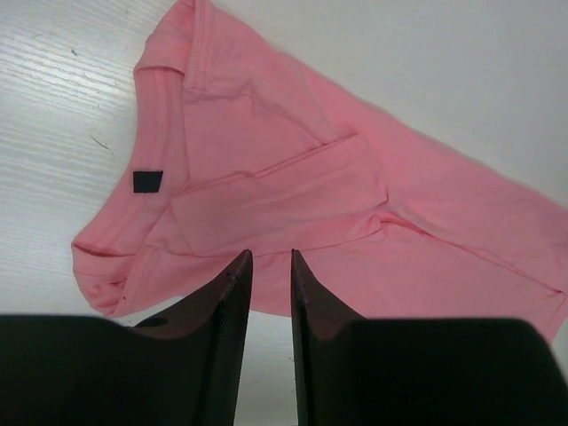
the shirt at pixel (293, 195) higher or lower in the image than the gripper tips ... Higher.
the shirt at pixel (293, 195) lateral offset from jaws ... Right: 0.013 meters.
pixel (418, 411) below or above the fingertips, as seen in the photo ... Below.
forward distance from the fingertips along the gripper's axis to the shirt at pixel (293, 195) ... 0.121 meters.
